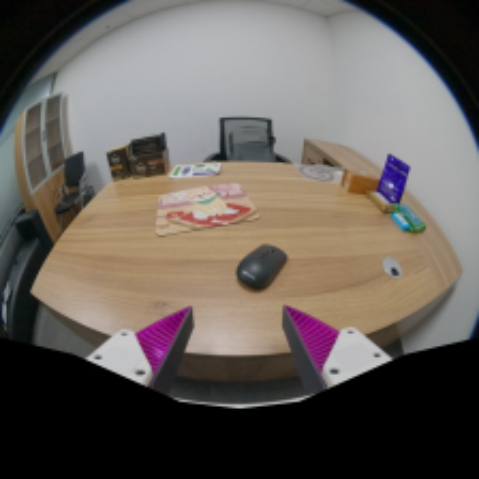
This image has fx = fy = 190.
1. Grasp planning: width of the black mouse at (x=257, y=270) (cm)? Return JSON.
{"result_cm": 5.5}
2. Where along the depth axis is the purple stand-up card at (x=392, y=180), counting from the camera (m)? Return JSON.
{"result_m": 0.526}
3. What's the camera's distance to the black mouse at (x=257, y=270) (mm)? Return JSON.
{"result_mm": 303}
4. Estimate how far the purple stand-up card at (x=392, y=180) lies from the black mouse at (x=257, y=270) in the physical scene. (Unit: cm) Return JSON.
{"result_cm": 68.3}
